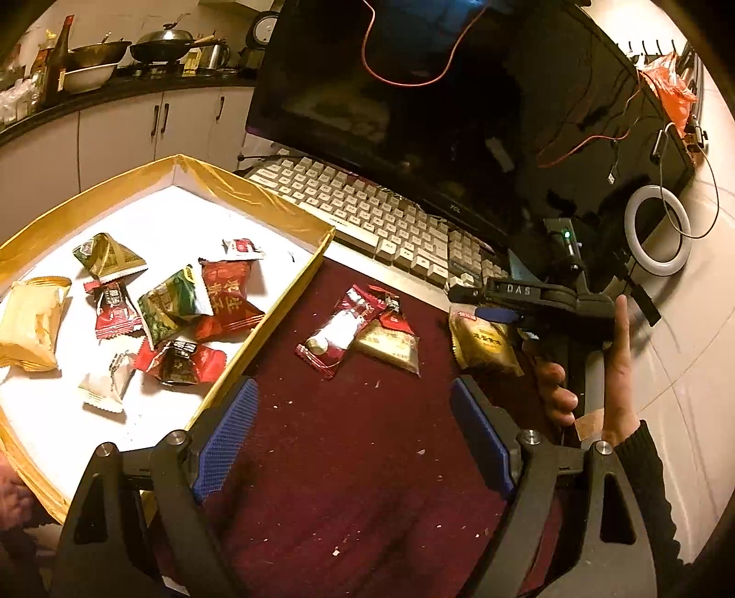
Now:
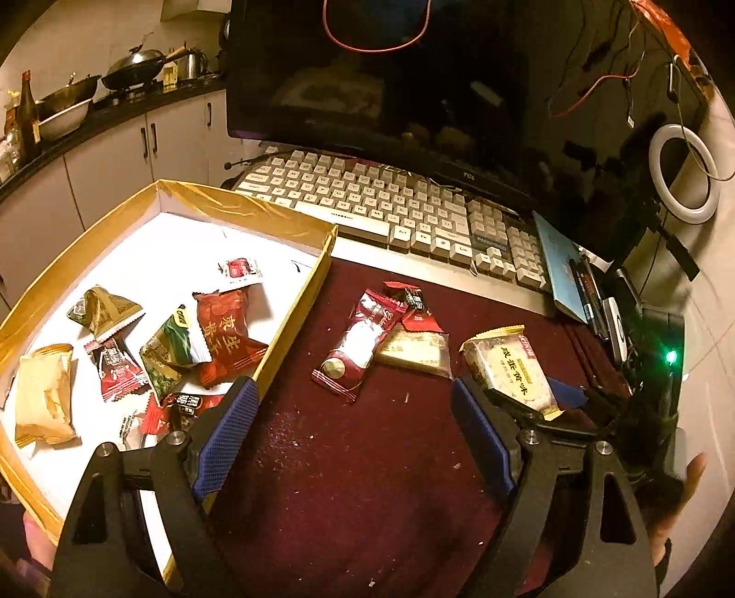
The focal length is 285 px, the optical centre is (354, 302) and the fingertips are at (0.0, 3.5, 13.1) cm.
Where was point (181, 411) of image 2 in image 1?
[177, 354]
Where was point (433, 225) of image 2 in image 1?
[417, 245]
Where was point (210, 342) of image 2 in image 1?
[213, 299]
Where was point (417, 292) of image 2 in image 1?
[395, 297]
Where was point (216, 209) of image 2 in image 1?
[226, 193]
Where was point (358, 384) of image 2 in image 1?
[337, 363]
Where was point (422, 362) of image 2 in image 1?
[394, 355]
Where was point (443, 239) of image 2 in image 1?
[424, 258]
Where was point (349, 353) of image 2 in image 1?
[333, 334]
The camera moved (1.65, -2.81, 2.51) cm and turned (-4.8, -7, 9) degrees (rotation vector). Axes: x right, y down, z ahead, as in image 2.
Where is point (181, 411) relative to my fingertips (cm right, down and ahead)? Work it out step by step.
In image 1: (177, 354)
Lens distortion: too large to triangulate
Estimated depth: about 12.8 cm
Right of the camera: about -9.6 cm
Down from the camera: about 6.0 cm
From the fingertips = (right, down, depth) - fingertips = (-9.6, 6.0, 12.8) - (0.0, 3.5, 13.1) = (-9.6, 2.5, -0.3) cm
Would closing now pinch that exact spot? no
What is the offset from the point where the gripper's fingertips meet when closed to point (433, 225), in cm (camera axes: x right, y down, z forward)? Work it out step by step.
In image 1: (417, 245)
Lens distortion: too large to triangulate
Estimated depth: about 31.4 cm
Right of the camera: about 9.2 cm
Down from the camera: about -9.0 cm
From the fingertips = (right, down, depth) - fingertips = (9.2, -9.0, 31.4) - (0.0, 3.5, 13.1) = (9.2, -12.5, 18.3) cm
Would closing now pinch that exact spot? no
